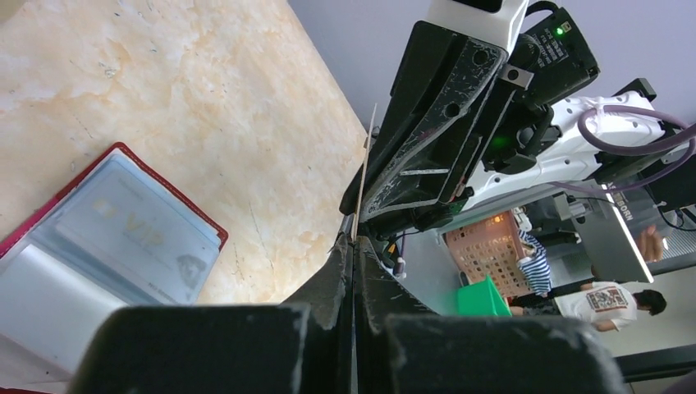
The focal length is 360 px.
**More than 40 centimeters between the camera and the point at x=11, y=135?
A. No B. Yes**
A. No

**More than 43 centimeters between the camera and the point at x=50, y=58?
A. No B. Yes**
A. No

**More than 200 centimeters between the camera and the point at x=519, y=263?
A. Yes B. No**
B. No

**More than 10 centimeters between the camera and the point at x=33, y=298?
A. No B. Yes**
B. Yes

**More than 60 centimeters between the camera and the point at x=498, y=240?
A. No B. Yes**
B. Yes

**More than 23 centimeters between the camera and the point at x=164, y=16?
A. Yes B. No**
A. Yes

